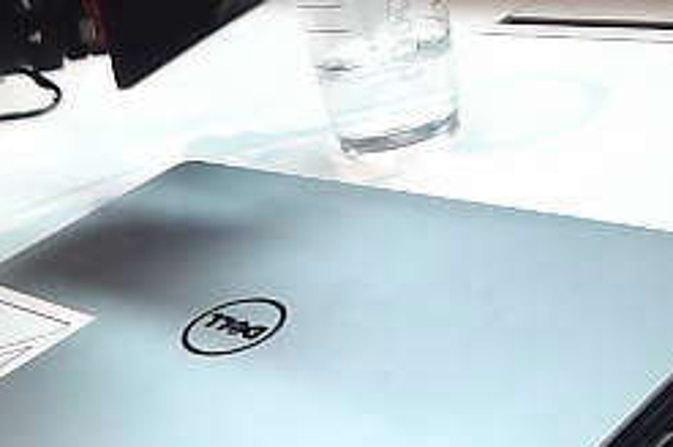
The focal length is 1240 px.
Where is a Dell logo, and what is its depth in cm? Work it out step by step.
Location: (232, 325)
Endpoints: (183, 343), (284, 309)
Apparent size = sqrt((284 - 183)^2 + (343 - 309)^2) = 107 px
Physical size: about 3.9 cm
Depth = focal length * physical size / apparent size = 1240 * 3.9 / 107 = 45.2 cm
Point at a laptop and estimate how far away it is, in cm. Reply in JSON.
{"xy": [287, 415], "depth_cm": 39.3}
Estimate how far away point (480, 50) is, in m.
0.73
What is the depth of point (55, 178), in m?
0.71
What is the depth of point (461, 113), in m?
0.65
